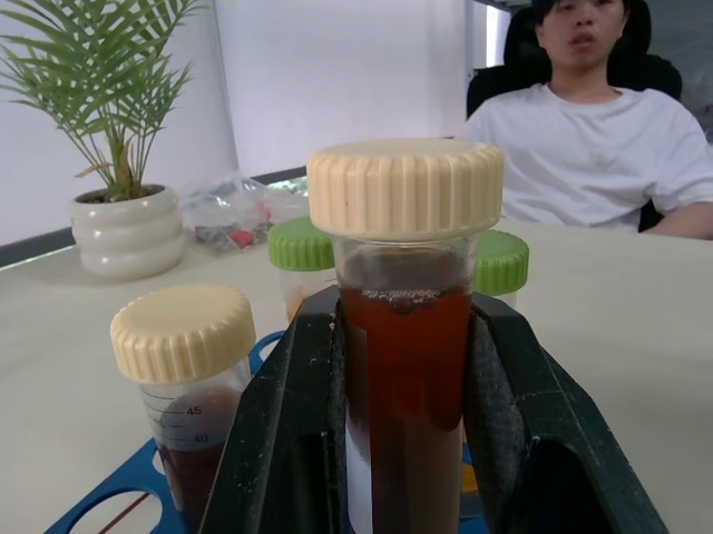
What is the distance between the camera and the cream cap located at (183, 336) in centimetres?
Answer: 10.4
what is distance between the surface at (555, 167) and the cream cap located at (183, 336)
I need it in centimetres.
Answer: 95.2
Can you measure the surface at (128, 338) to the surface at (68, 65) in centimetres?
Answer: 35.9
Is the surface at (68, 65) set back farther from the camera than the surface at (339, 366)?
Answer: yes
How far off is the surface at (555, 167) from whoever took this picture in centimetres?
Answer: 90.9
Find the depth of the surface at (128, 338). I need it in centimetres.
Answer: 10.3
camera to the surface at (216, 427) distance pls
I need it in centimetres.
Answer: 11.5
